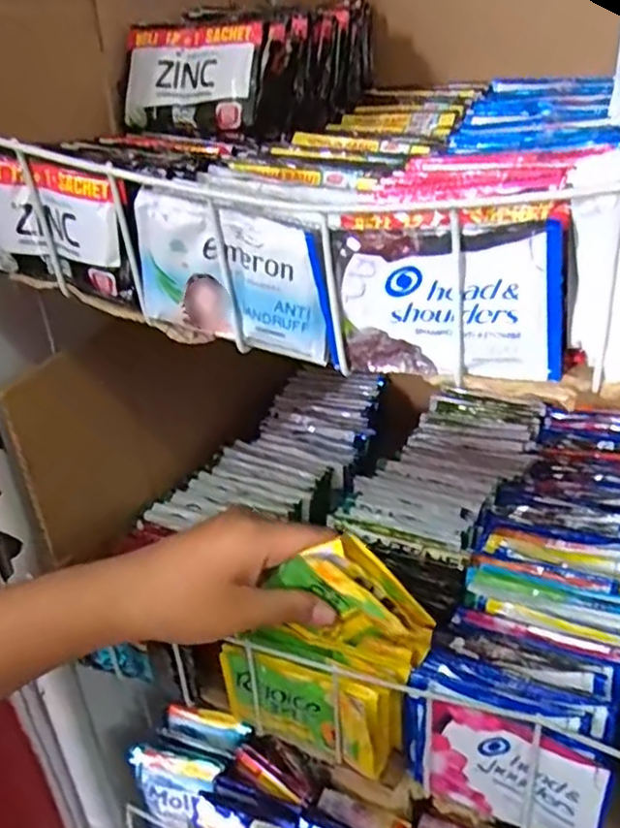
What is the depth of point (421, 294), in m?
0.248
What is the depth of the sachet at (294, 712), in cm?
37.1
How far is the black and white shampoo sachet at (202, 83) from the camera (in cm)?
38.1
